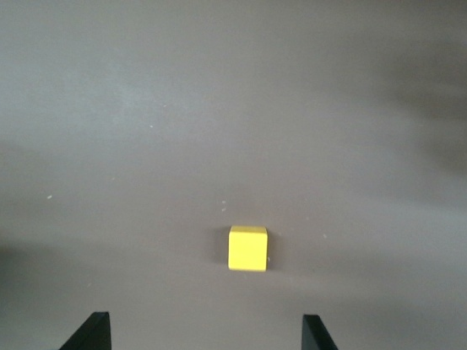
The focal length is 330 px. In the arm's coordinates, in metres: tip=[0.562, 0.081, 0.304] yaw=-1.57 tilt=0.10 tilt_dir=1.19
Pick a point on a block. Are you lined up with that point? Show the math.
Block: at (248, 240)
Spot straight below the gripper: (240, 233)
Error right in the picture ~ 0.010 m
Error up in the picture ~ -0.009 m
Picture right, in the arm's axes = (cos(yaw), sin(yaw)) = (cos(-1.57), sin(-1.57)) = (0.001, -1.000)
Picture up, in the arm's axes = (-sin(yaw), cos(yaw)) = (1.000, 0.001)
Move = error right * picture right + error up * picture up = 0.010 * (0.001, -1.000) + (-0.009) * (1.000, 0.001) = (-0.009, -0.010) m
Goal = tip + move = (0.562, 0.081) + (-0.009, -0.010) = (0.553, 0.071) m
Distance to move = sqrt((-0.009)**2 + (-0.010)**2) = 0.013 m
Lined up (within 0.02 m)? 0.013 < 0.02, so yes
